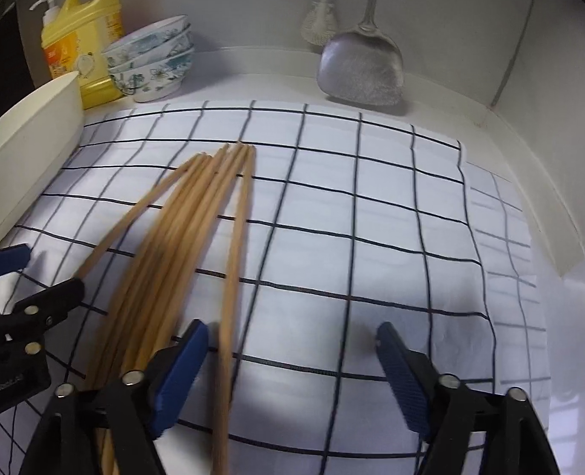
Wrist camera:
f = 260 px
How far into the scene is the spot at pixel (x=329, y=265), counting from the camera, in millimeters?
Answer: 140
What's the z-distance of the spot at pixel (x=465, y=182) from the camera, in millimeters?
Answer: 184
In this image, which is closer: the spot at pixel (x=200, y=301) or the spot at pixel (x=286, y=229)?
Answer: spot at pixel (x=200, y=301)
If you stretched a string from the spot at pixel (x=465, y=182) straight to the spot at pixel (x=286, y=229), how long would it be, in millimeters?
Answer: 159
